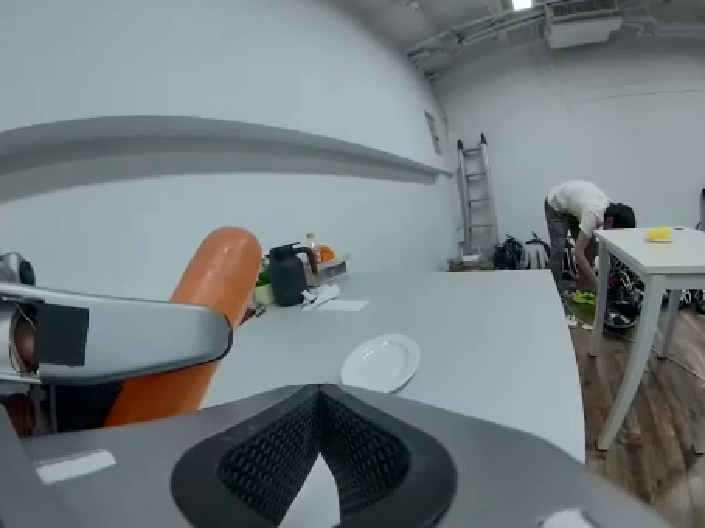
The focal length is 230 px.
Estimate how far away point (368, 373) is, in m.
0.363
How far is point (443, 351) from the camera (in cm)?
37.6
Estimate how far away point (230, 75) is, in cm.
77.5
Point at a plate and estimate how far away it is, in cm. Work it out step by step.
Pixel: (382, 362)
Opposite edges: (343, 363), (418, 363)
Span in pixels = 418 - 343 = 75 px
True span: about 12.7 cm
Depth = focal length * true span / span in pixels = 230 * 12.7 / 75 = 38.9 cm
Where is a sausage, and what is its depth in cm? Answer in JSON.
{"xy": [207, 281], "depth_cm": 12.7}
